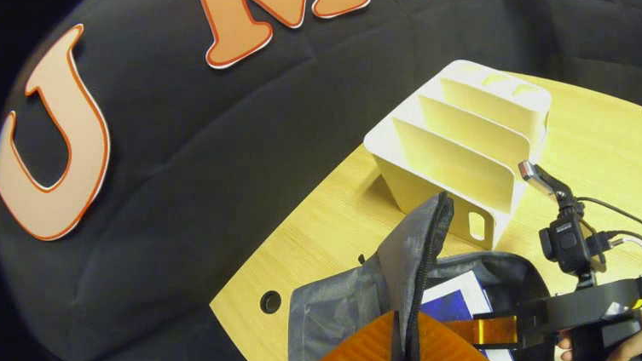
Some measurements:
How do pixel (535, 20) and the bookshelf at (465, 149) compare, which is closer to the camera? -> the bookshelf at (465, 149)
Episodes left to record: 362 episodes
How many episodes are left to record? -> 362 episodes
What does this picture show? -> It shows a light wooden table with a cream compartmented holder and an open dark bag on it, next to a black cloth with large letters.
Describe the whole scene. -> A light wooden table holds a cream-coloured organizer with several slots and an open dark grey bag with something blue and white inside. Orange gripper parts reach in from the bottom edge, and a small black device with cables is at the right. Behind the table is black fabric with large peach-coloured letters edged in orange.
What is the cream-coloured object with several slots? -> It is an organizer or rack with open compartments.
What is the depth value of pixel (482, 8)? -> around 60.4 cm
